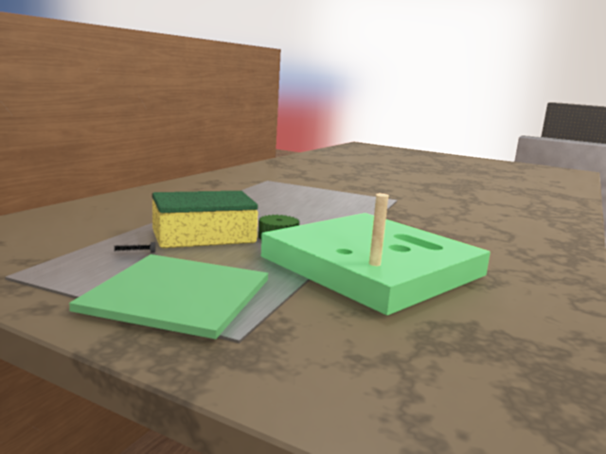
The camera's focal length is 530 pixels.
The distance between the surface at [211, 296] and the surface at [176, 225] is 12.6 cm.
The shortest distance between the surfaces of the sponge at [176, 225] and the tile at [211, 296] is 3.2 cm.
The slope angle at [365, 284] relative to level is 90°.
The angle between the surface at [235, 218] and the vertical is 2°.
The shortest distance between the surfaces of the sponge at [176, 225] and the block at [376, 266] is 3.2 cm.
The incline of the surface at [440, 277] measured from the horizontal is 90°.
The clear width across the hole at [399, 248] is 1.9 cm.
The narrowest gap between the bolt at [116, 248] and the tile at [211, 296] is 1.8 cm.
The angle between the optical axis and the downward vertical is 74°.
